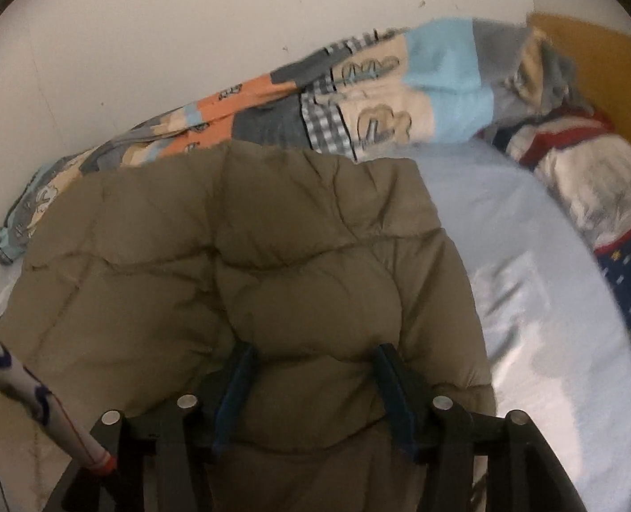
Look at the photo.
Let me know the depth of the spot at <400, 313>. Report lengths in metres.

Around 0.129 m

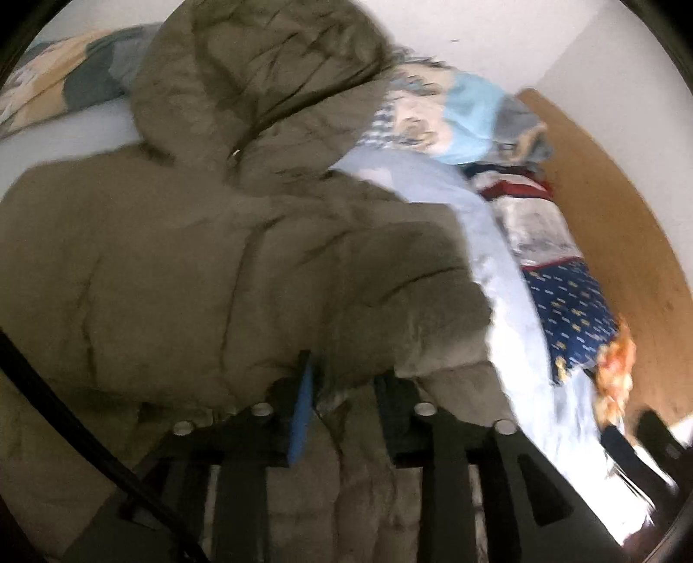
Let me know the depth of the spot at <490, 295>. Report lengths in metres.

Around 0.355 m

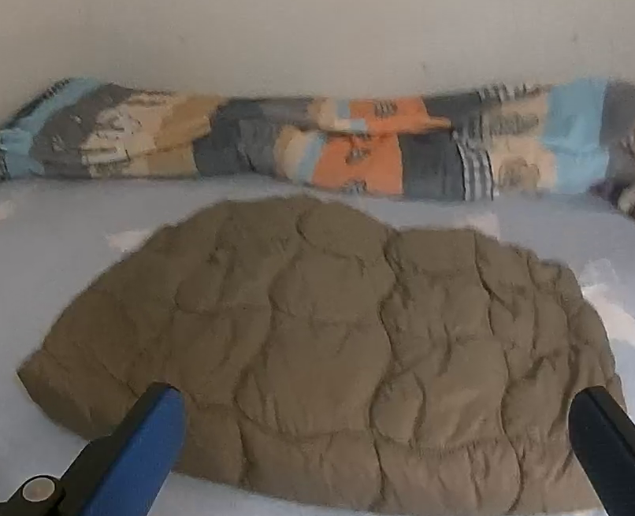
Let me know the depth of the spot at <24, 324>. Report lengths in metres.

Around 0.544 m

